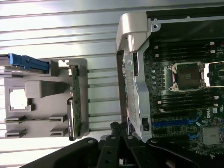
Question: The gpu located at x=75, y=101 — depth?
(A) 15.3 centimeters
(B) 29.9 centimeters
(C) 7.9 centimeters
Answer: (B) 29.9 centimeters

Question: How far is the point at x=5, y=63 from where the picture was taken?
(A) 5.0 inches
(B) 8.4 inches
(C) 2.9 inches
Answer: (B) 8.4 inches

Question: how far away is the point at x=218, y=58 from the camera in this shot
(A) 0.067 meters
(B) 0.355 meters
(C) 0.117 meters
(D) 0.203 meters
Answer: (B) 0.355 meters

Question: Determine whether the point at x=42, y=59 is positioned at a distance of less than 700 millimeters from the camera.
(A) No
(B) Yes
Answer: (B) Yes

